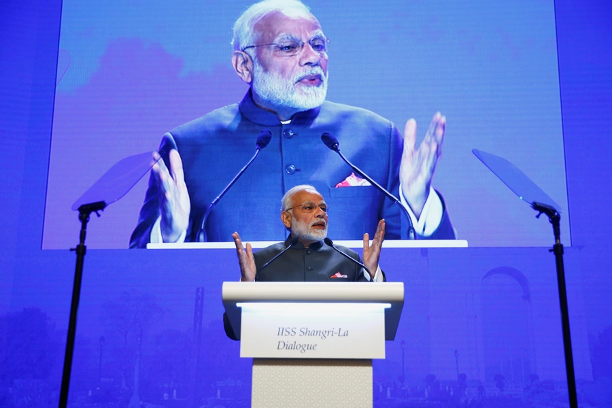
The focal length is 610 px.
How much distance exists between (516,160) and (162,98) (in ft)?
7.83

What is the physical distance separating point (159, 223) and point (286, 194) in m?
1.34

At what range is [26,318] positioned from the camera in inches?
157

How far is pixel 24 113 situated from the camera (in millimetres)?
4379

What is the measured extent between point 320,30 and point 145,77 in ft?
4.08

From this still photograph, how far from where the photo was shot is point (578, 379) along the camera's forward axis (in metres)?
3.74

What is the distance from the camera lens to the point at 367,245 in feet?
8.12

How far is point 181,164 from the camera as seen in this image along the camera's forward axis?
13.3 ft

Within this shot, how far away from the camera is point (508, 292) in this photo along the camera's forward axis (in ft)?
12.5

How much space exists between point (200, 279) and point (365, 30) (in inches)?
79.0

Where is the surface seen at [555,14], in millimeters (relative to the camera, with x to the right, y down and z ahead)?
(1722, -1305, 4223)

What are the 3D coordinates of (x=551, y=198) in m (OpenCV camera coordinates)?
(1.53, -0.04, 3.83)

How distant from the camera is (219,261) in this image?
12.9ft

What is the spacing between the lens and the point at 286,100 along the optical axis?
161 inches

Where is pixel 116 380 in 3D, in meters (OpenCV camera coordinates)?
(-1.18, 1.10, 3.83)

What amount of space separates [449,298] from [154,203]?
197 centimetres

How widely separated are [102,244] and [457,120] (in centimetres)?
244

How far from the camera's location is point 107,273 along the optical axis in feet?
13.1
